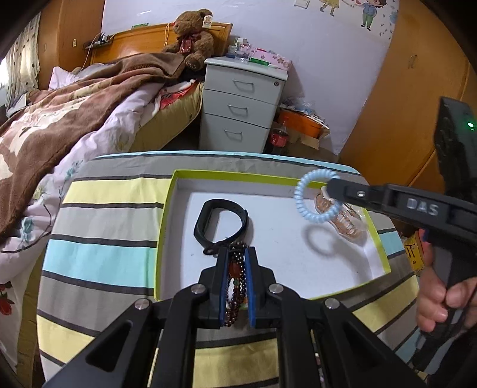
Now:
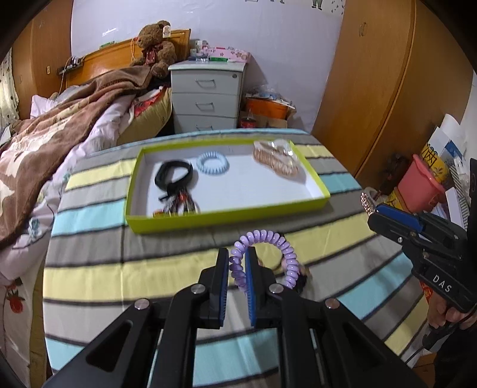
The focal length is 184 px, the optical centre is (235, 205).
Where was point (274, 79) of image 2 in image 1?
[312, 94]
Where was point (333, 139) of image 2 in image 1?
[363, 168]
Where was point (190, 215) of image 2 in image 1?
hidden
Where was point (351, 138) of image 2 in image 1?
[384, 174]
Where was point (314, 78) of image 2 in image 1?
[352, 100]
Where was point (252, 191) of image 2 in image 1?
[315, 257]
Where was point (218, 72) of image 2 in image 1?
[259, 75]
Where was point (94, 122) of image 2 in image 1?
[113, 108]
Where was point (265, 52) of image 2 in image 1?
[307, 63]
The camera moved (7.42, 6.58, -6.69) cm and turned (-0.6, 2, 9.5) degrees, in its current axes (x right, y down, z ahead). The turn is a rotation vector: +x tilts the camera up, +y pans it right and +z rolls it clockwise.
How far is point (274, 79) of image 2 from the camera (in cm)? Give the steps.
Match in image 1: (312, 94)
Lens distortion: too large to triangulate
Estimated depth ≈ 111.5 cm
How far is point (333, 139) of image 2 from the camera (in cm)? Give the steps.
Match in image 1: (363, 168)
Lens distortion: too large to triangulate
Estimated depth ≈ 97.3 cm
